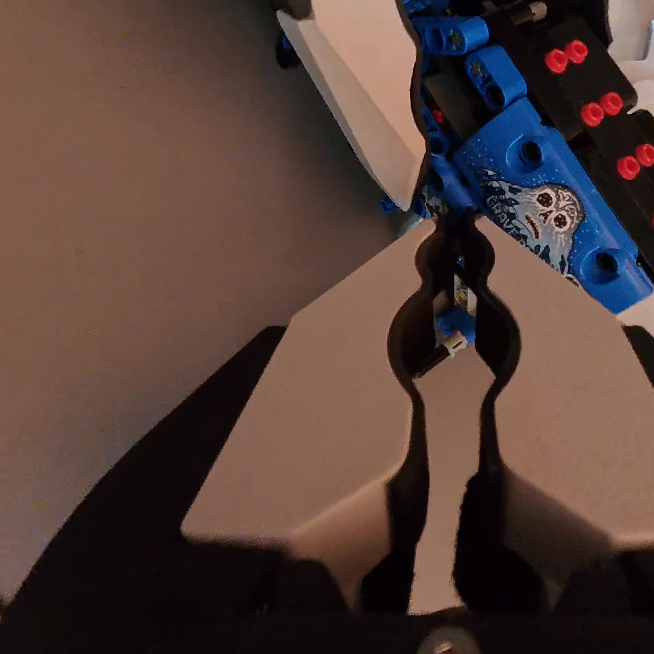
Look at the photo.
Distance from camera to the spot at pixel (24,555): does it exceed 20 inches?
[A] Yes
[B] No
[B] No
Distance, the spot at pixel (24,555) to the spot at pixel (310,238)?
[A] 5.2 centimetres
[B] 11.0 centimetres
[B] 11.0 centimetres
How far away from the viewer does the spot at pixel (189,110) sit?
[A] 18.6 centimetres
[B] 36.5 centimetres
[A] 18.6 centimetres
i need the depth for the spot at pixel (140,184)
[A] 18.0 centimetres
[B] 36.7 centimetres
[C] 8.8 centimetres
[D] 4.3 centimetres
[A] 18.0 centimetres
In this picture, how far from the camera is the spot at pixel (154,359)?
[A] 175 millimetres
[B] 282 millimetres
[A] 175 millimetres
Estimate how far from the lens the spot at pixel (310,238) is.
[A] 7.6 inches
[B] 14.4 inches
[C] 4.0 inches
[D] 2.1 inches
[A] 7.6 inches
